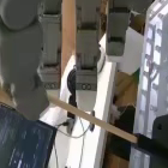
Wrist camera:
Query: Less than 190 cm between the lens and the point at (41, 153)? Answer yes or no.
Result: Yes.
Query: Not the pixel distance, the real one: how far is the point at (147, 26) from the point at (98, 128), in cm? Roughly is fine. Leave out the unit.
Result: 33
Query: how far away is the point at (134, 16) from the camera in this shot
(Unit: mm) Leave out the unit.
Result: 2014
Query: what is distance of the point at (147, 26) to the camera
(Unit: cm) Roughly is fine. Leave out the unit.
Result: 31
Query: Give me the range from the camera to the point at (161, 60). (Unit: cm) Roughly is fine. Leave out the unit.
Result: 25
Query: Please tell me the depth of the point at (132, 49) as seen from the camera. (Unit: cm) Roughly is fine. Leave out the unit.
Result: 71
